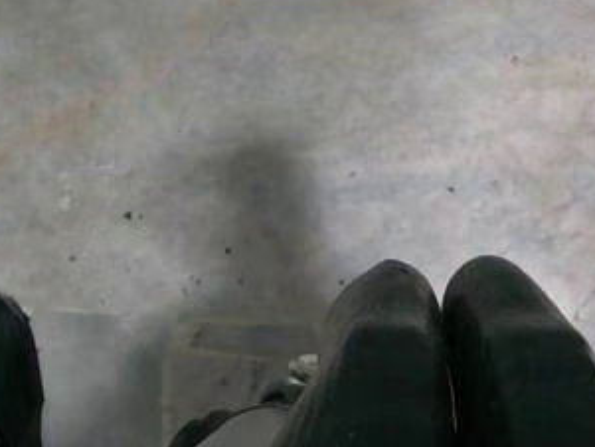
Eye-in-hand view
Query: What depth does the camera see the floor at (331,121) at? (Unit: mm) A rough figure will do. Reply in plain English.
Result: It's roughly 668 millimetres from the lens.
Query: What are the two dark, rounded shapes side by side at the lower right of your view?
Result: Probably your gripper's fingers
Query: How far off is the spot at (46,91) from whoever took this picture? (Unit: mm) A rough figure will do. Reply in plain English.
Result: The depth is 701 millimetres.
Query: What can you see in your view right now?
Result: I can see a mottled grey floor with dark specks and a blurry shadow, two dark rounded shapes at the lower right, a dark shape at the left edge, and a pale boxy outline near the bottom.
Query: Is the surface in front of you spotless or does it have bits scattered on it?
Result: It has small dark bits scattered on it.
